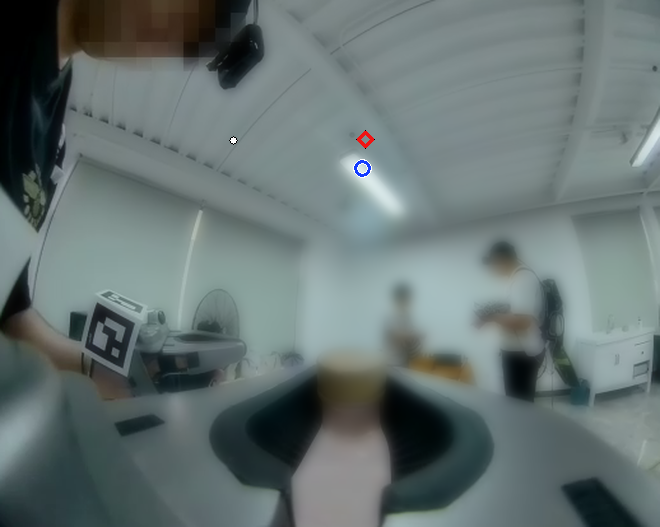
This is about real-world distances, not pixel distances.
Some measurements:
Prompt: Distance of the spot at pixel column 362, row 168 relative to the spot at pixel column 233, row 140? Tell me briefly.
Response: Approximately 1.44 meters.

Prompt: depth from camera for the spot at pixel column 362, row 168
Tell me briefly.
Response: About 1.68 meters from the camera.

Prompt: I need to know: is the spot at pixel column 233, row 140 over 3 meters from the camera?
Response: No

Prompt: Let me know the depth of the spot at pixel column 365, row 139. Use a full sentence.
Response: The spot at pixel column 365, row 139 sits about 1.79 meters away.

